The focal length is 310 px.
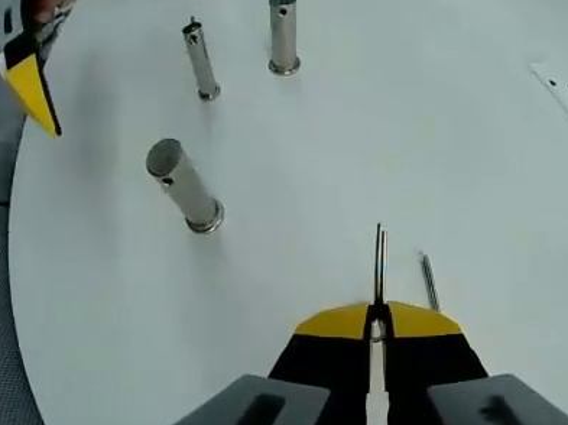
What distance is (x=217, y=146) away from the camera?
0.683 feet

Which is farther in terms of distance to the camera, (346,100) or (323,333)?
(346,100)

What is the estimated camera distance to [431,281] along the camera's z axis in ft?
0.534

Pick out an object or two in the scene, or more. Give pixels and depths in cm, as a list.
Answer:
- loose cotter pin (429,281): 16.4 cm

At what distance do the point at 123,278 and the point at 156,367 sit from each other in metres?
0.058

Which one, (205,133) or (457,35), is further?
(457,35)

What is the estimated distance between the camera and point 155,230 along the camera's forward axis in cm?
18.8

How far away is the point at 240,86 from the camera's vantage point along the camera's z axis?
0.755 feet

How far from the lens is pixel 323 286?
0.169 m

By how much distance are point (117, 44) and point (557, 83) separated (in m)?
0.516

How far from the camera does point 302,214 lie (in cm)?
18.6

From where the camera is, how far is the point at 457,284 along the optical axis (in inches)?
6.35

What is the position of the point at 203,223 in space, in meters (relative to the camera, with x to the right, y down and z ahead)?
(-0.049, 0.007, 0.179)

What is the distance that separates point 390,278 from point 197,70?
189mm

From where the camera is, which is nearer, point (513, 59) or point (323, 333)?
point (323, 333)

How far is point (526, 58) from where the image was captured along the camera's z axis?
240mm

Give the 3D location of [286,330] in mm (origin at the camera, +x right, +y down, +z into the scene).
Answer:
(-1, 65, 161)
